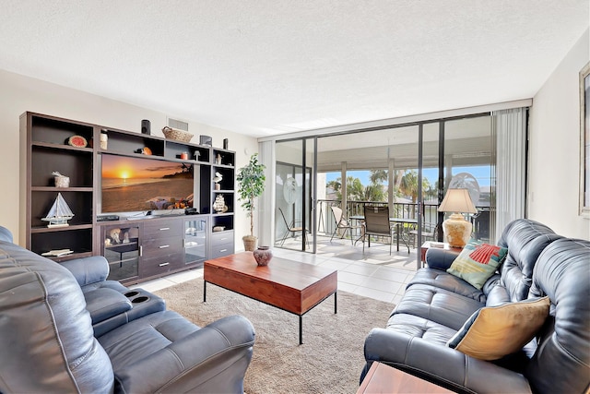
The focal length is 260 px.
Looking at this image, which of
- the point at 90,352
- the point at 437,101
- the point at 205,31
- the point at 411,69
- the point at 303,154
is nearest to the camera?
the point at 90,352

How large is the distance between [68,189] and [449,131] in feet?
16.2

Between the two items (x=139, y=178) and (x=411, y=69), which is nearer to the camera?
(x=411, y=69)

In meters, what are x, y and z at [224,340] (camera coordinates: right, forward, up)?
(-0.31, 1.13, -0.62)

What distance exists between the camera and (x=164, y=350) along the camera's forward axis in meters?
1.04

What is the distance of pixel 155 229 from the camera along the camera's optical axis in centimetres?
346

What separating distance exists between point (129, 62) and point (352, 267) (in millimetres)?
3911

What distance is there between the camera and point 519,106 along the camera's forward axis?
10.8ft

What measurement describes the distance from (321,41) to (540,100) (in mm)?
2671

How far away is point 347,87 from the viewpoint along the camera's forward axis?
296 cm

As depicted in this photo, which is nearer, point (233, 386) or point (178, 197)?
point (233, 386)

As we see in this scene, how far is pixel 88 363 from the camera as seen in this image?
76cm

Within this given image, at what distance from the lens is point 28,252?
0.90 m

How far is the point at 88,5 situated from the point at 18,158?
2029 mm

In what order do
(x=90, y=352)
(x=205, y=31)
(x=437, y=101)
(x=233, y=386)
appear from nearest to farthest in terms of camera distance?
(x=90, y=352) < (x=233, y=386) < (x=205, y=31) < (x=437, y=101)

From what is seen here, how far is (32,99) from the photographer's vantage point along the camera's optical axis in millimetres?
2828

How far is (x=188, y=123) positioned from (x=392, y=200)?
193 inches

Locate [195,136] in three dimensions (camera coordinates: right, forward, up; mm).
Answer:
(-1697, 4480, 1042)

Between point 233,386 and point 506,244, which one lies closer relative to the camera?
point 233,386

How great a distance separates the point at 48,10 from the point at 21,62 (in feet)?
3.78

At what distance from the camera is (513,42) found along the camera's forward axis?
2.07 meters

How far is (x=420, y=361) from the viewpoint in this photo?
1027 mm

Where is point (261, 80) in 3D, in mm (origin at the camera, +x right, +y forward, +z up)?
(-363, 2824, 1254)
